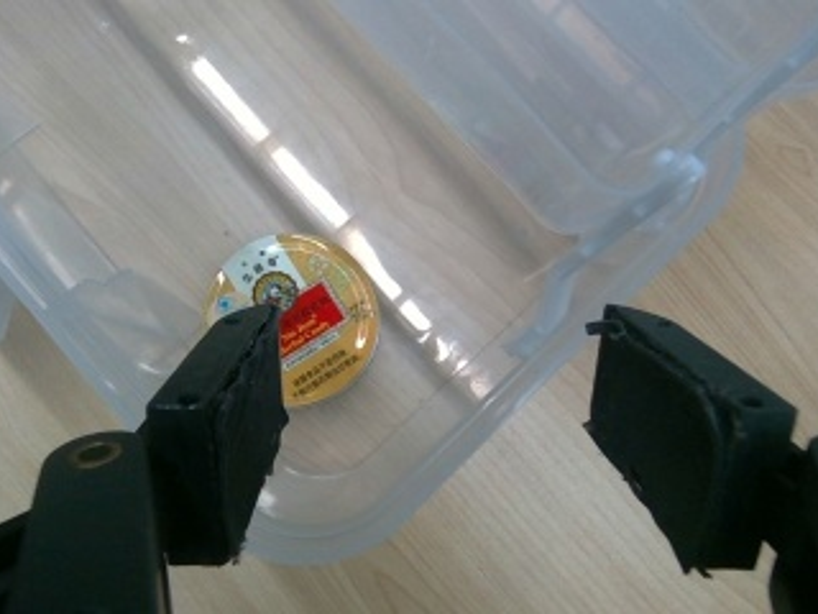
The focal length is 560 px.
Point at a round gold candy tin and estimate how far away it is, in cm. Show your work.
Pixel: (290, 272)
Opposite edges: (241, 250), (358, 371)
Span in the image = sqrt((358 - 241)^2 + (371 - 250)^2) = 168 px
Actual span: about 6.8 cm
Distance from the camera = focal length * actual span / span in the image = 560 * 6.8 / 168 = 22.7 cm
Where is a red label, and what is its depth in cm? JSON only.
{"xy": [313, 315], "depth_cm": 22.2}
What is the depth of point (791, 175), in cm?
27.3
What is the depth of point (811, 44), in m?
0.285
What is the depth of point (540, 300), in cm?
25.6
